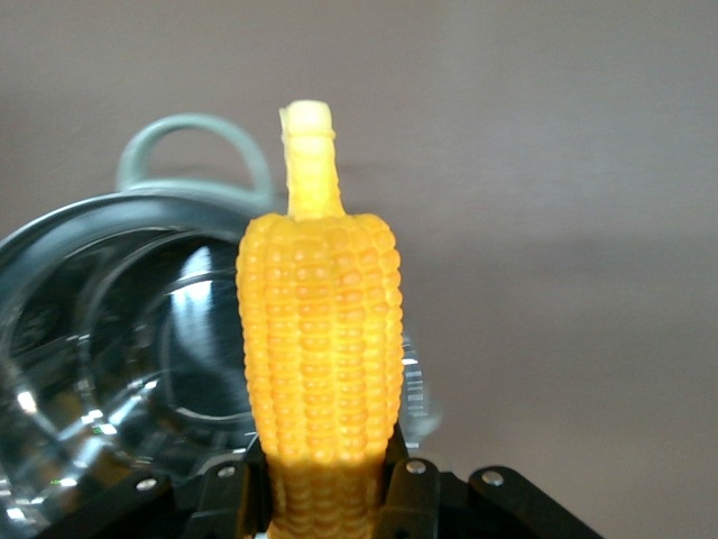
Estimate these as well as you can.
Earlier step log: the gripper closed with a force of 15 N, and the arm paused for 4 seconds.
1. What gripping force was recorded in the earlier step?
The recorded gripping force was 15 N.
2. distance from camera to the surface at column 384, row 231 in cm? Leave out the unit.
11.8
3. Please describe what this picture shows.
The picture shows an ear of corn between the jaws of a gripper, with a shiny round container with a looped handle behind it on a plain surface.
4. Compute the depth of the corn seen at column 320, row 338 in camera coordinates. Measure in cm. Leave out the unit.
11.0
5. Check which of the surface at column 650, row 277 and the surface at column 321, row 330 is farther from the camera.
surface at column 650, row 277
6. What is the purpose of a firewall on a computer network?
A firewall monitors network traffic and blocks connections that are not permitted by its rules.
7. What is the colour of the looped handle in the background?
Pale bluish green.
8. The surface at column 616, row 238 — depth in cm? Leave out the unit.
33.7
